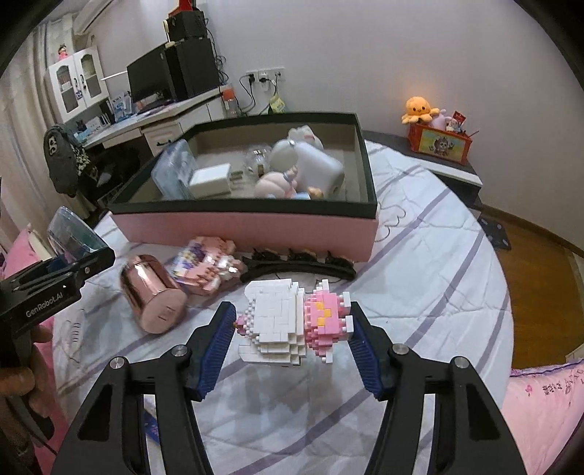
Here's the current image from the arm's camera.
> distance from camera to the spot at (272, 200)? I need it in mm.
155 mm
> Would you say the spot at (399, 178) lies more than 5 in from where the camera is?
Yes
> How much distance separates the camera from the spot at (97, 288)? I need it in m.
0.186 m
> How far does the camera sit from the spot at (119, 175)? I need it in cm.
131.2 cm
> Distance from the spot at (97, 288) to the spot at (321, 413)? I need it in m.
0.256 m
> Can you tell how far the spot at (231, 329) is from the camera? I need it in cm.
10.3 cm
